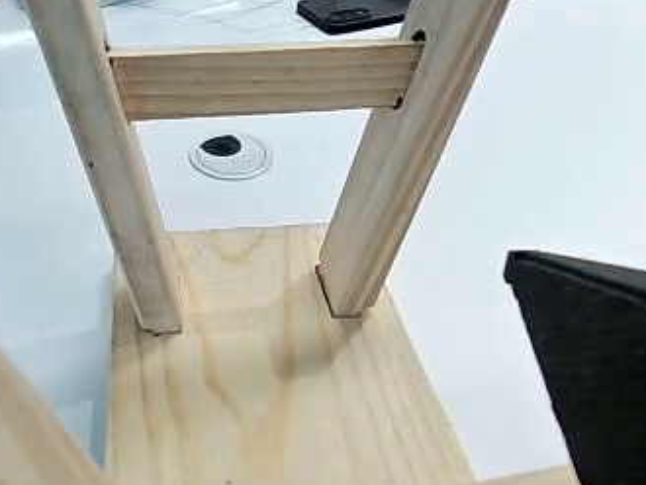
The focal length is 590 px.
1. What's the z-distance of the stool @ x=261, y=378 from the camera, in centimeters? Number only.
22.6
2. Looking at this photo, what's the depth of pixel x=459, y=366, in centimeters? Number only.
29.8
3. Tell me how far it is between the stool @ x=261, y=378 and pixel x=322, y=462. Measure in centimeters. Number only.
3.9
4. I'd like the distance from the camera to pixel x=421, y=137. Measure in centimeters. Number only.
19.7
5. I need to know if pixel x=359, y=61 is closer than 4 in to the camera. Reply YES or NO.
NO
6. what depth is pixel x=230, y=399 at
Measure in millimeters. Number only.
217
